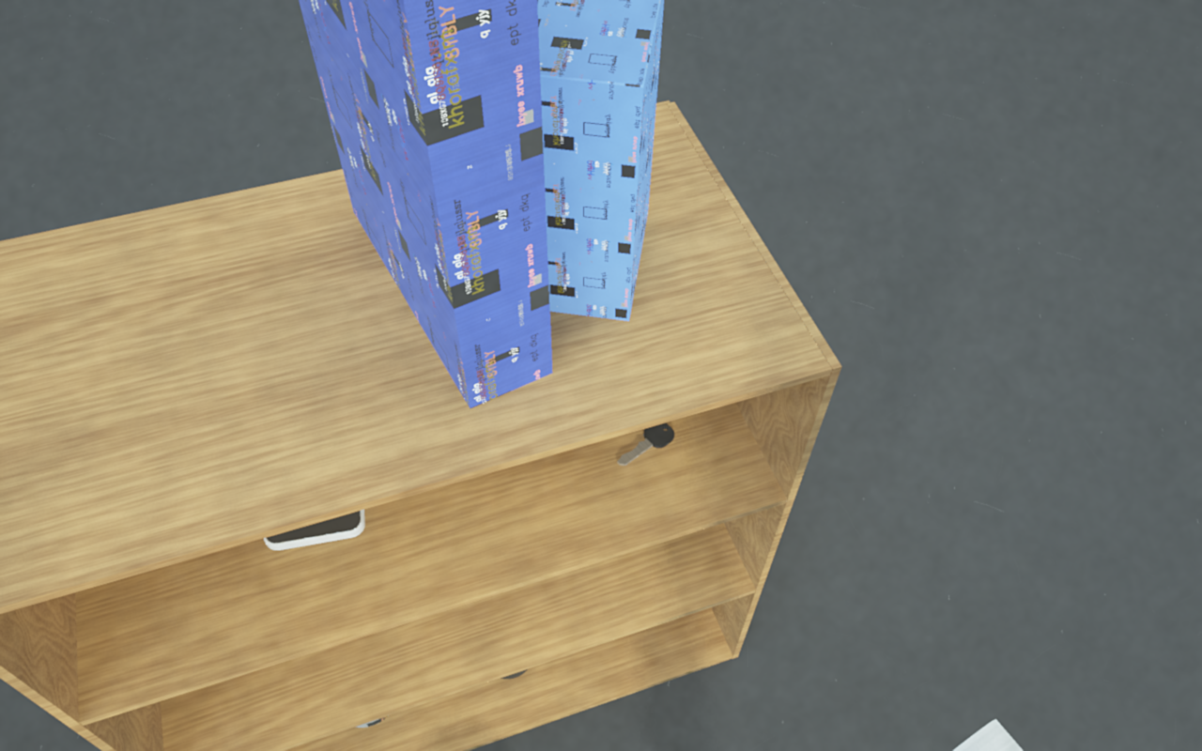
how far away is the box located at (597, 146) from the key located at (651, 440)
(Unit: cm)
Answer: 29.3 cm
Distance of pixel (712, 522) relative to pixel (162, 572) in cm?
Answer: 38.5 cm
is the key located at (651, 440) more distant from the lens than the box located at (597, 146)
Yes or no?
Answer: yes
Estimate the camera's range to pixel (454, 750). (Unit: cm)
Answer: 89.3 cm
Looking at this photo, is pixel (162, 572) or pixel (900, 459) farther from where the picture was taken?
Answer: pixel (900, 459)
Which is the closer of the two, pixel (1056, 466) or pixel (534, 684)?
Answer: pixel (534, 684)
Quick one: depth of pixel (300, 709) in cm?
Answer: 75.8 cm
